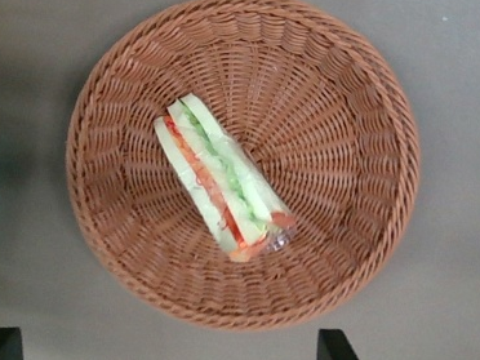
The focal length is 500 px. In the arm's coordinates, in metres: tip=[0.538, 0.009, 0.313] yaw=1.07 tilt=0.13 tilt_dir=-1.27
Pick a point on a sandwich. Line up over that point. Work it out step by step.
Sandwich: at (221, 176)
Where the gripper would land: (220, 168)
Offset right in the picture ≈ 0.001 m
Offset up in the picture ≈ -0.005 m
Picture right, in the arm's axes = (cos(yaw), sin(yaw)) = (cos(1.07), sin(1.07)) = (0.480, 0.877)
Picture up, in the arm's axes = (-sin(yaw), cos(yaw)) = (-0.877, 0.480)
Move = offset right · picture right + offset up · picture up = 0.001 · (0.480, 0.877) + (-0.005) · (-0.877, 0.480) = (0.005, -0.002) m
Goal = tip + move = (0.538, 0.009) + (0.005, -0.002) = (0.543, 0.007) m
Distance to move = √(0.005² + (-0.002)²) = 0.005 m
Lined up before the move (within 0.02 m)? 0.005 < 0.02, so yes
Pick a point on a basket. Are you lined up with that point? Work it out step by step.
Basket: at (351, 105)
Where the gripper would land: (220, 168)
Offset right in the picture ≈ 0.109 m
Offset up in the picture ≈ 0.040 m
Picture right, in the arm's axes = (cos(yaw), sin(yaw)) = (cos(1.07), sin(1.07)) = (0.480, 0.877)
Picture up, in the arm's axes = (-sin(yaw), cos(yaw)) = (-0.877, 0.480)
Move = offset right · picture right + offset up · picture up = 0.109 · (0.480, 0.877) + 0.040 · (-0.877, 0.480) = (0.017, 0.115) m
Goal = tip + move = (0.538, 0.009) + (0.017, 0.115) = (0.555, 0.124) m
Distance to move = √(0.017² + 0.115²) = 0.116 m
Lined up (within 0.02 m)? 0.116 ≥ 0.02, so no
